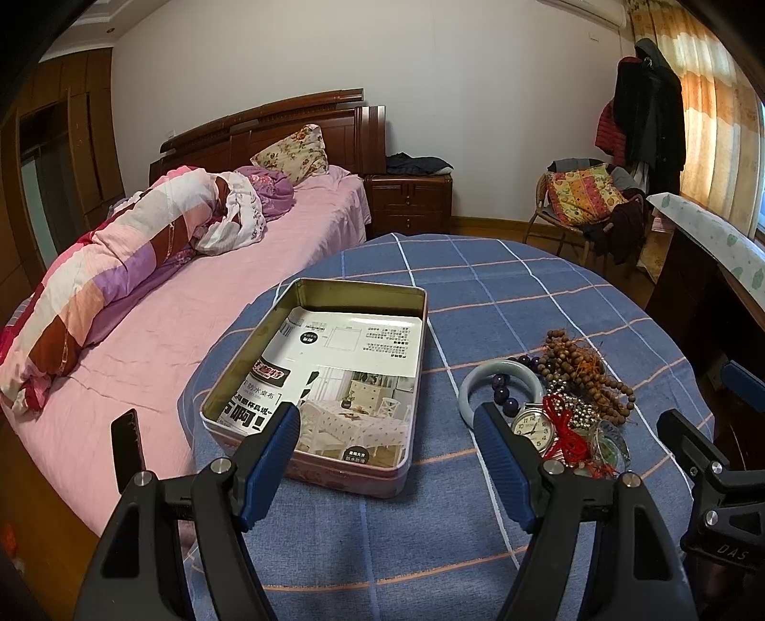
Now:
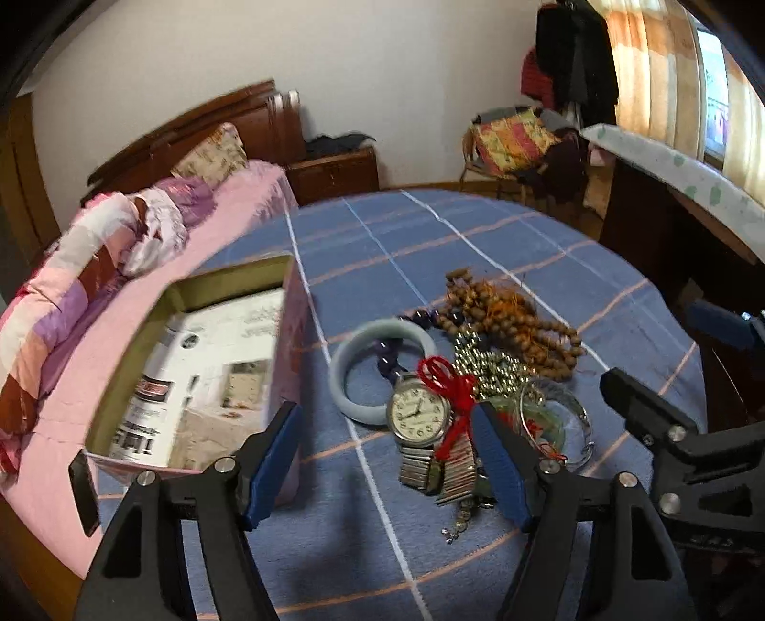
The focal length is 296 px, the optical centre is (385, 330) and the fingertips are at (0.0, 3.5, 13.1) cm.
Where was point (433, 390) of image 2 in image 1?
[547, 418]
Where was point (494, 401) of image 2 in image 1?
[576, 431]
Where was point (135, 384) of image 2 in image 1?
[252, 362]
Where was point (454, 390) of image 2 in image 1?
[560, 419]
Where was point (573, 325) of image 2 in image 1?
[629, 386]
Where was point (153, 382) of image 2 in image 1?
[269, 365]
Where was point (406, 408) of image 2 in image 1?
[525, 428]
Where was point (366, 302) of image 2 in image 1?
[477, 339]
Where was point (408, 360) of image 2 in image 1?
[514, 393]
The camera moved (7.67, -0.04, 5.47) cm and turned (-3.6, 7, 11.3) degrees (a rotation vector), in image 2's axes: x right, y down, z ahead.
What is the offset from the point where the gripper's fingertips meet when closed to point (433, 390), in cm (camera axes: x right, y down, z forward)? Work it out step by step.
In image 1: (547, 418)
Lens distortion: too large to triangulate
Depth by eye ≈ 14.4 cm
Right of the camera = (x - centre x) · depth / focal length = (433 - 385) · 14.4 / 296 = 2.3 cm
Down from the camera = (y - centre y) · depth / focal length = (390 - 330) · 14.4 / 296 = 2.9 cm
From the fingertips = (right, down, depth) - fingertips = (2.3, 2.9, 14.4) - (0.0, 3.5, 13.1) = (2.3, -0.6, 1.3) cm
Between the fingers? maybe
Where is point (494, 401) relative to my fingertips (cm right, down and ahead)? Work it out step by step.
In image 1: (576, 431)
Lens distortion: too large to triangulate
Depth by eye ≈ 14.9 cm
Right of the camera ≈ 5.9 cm
Down from the camera ≈ 3.9 cm
From the fingertips = (right, down, depth) - fingertips = (5.9, 3.9, 14.9) - (0.0, 3.5, 13.1) = (5.9, 0.4, 1.8) cm
Between the fingers? no
